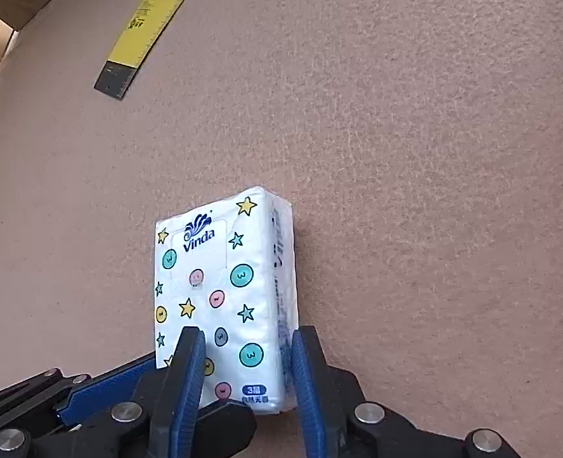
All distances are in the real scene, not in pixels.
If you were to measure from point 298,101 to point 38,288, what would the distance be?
22.0cm

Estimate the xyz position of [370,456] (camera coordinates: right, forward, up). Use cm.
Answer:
(1.9, 6.9, -4.6)

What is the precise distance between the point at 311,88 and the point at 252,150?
3.8 centimetres

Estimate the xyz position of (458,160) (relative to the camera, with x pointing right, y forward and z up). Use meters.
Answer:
(0.063, 0.127, 0.024)

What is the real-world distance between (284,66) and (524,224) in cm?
12.4

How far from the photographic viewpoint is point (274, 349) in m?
0.111

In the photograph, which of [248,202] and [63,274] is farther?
[63,274]

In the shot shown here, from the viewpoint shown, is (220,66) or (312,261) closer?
(312,261)

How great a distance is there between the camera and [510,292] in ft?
0.361

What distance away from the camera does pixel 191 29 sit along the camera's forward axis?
21.5 centimetres

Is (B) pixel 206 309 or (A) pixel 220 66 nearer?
(B) pixel 206 309

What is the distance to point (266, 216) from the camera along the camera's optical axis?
0.125 metres

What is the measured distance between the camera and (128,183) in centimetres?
21.0

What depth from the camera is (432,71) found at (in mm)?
138

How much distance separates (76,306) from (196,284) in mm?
131

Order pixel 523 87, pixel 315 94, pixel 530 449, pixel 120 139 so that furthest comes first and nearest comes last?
pixel 120 139 > pixel 315 94 > pixel 523 87 > pixel 530 449

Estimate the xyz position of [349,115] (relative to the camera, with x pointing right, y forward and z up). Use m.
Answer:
(0.028, 0.152, 0.046)

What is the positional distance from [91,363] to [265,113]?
0.546 feet

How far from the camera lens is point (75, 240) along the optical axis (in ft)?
0.741

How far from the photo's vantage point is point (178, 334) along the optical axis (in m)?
0.127

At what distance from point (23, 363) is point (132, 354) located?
0.444ft

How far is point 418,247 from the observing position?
129 mm

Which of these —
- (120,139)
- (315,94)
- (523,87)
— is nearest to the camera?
(523,87)
